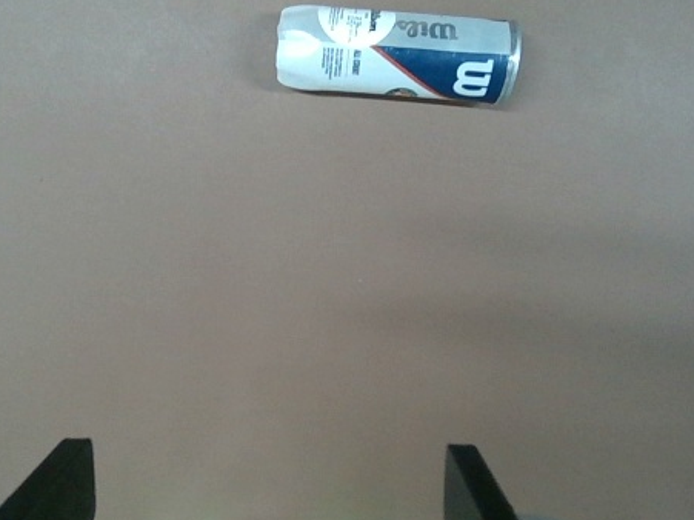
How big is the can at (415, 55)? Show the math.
Actual size ≈ 21.5 cm
Edge pixels: (277, 44), (519, 64)
Apparent size = √((519 - 277)² + (64 - 44)²) = 243 px
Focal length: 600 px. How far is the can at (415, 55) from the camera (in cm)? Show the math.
Distance from the camera = focal length · actual size / apparent size = 600 · 21.5 / 243 = 53.1 cm
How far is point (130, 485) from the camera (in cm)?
71.8
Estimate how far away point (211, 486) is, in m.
0.714
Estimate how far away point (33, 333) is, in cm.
67.8
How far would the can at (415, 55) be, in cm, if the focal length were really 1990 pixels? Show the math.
Distance from the camera = focal length · actual size / apparent size = 1990 · 21.5 / 243 = 176.1 cm
